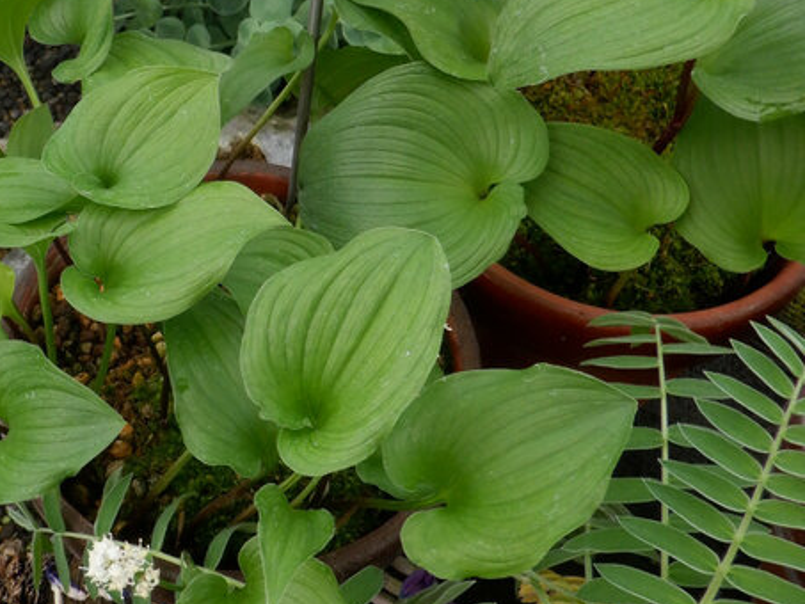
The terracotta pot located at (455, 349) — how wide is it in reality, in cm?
16.2 cm.
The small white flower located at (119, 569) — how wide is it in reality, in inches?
0.9 in.
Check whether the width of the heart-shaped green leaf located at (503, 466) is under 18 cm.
Yes.
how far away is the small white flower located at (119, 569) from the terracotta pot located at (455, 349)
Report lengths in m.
0.177 m.
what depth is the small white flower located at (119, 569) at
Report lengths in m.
0.455 m.
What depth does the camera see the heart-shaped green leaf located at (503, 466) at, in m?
0.447 m.
